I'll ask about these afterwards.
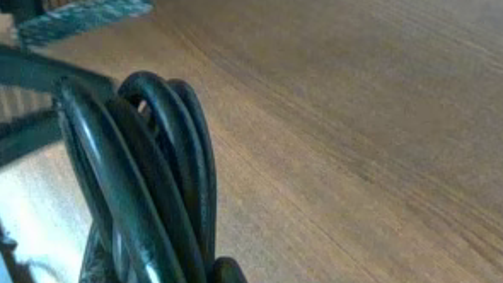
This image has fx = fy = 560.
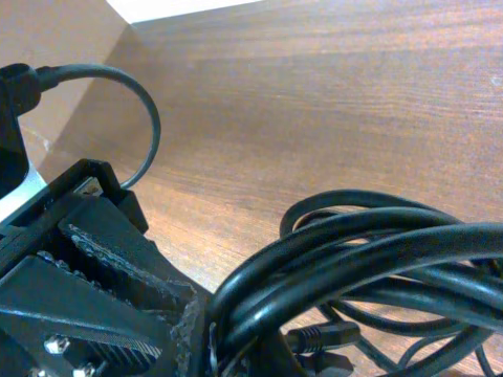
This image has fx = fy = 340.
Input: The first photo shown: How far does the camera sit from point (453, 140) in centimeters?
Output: 53.0 centimetres.
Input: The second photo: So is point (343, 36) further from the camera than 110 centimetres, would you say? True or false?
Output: False.
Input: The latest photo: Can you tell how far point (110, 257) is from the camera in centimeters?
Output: 11.6 centimetres.
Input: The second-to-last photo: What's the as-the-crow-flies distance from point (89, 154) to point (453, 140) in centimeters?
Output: 48.8 centimetres.
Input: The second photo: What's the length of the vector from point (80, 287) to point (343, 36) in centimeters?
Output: 54.4 centimetres.
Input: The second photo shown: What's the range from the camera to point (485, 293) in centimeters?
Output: 8.8 centimetres.
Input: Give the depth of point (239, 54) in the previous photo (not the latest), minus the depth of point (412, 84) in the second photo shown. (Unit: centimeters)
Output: 24.8 centimetres.
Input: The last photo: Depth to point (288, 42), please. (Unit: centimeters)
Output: 59.1 centimetres.
